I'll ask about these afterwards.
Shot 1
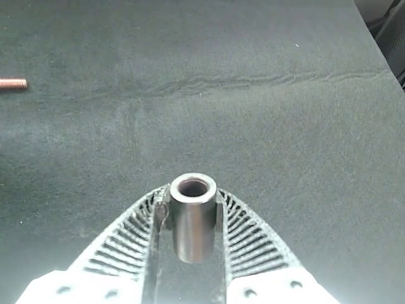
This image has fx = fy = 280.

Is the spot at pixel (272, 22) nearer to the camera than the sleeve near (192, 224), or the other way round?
The sleeve near (192, 224)
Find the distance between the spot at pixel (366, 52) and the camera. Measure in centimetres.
Roughly 45.3cm
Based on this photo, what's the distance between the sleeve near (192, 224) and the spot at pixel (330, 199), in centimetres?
Roughly 25.1cm
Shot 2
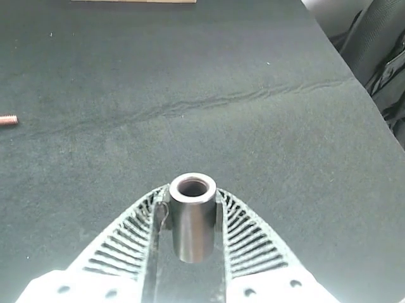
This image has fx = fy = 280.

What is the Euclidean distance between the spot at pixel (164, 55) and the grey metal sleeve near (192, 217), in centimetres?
Roughly 31.1cm
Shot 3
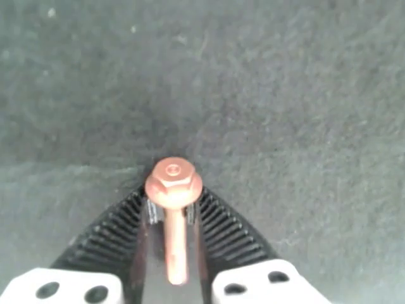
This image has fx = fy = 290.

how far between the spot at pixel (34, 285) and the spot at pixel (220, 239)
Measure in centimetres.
Roughly 5.5cm
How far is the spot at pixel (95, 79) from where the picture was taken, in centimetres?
Roughly 9.7cm
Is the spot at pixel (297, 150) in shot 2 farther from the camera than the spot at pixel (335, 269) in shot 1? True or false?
True
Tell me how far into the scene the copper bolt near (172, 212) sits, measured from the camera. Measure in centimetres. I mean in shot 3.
Roughly 12.1cm
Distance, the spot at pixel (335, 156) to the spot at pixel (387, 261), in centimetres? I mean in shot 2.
Roughly 14.3cm
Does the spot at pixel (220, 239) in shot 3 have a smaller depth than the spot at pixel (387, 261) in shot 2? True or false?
True
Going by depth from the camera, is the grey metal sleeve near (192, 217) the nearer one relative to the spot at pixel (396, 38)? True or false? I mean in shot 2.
True
